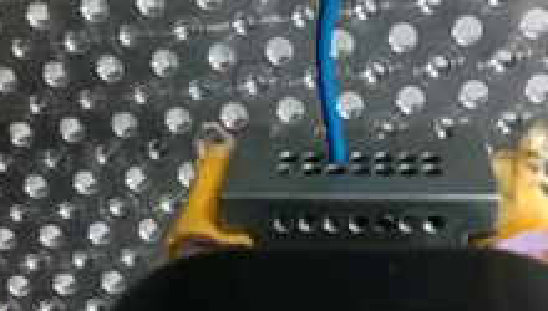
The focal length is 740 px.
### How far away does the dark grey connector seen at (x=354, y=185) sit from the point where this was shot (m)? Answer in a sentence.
The distance between the lens and the dark grey connector seen at (x=354, y=185) is 0.112 m.

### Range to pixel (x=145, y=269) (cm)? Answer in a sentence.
Pixel (x=145, y=269) appears at a camera distance of 28.6 cm.

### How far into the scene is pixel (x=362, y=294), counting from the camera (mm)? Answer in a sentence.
The camera is separated from pixel (x=362, y=294) by 76 mm.

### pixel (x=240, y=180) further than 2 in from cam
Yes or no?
yes

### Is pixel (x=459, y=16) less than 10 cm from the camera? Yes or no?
no

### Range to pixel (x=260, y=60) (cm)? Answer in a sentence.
Pixel (x=260, y=60) sits 24.3 cm from the camera.

